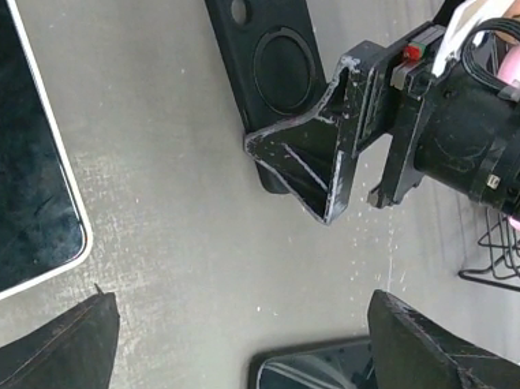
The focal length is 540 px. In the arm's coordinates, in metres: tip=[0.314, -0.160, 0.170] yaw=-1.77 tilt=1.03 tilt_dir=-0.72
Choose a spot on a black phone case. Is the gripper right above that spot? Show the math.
Black phone case: at (272, 59)
Going straight down, the gripper lands at: (57, 271)
Gap right in the picture: about 0.139 m
Gap up in the picture: about 0.127 m
Picture right, in the arm's axes = (cos(yaw), sin(yaw)) = (cos(-1.77), sin(-1.77)) = (-0.198, -0.980)
Picture up, in the arm's axes = (-sin(yaw), cos(yaw)) = (0.980, -0.198)
Move = gap right * picture right + gap up * picture up = 0.139 * (-0.198, -0.980) + 0.127 * (0.980, -0.198) = (0.097, -0.161) m
New position = tip + move = (0.314, -0.160) + (0.097, -0.161) = (0.411, -0.321) m
Length of the move = sqrt(0.097^2 + (-0.161)^2) = 0.188 m
Lined up (within 0.02 m)? 0.188 >= 0.02, so no
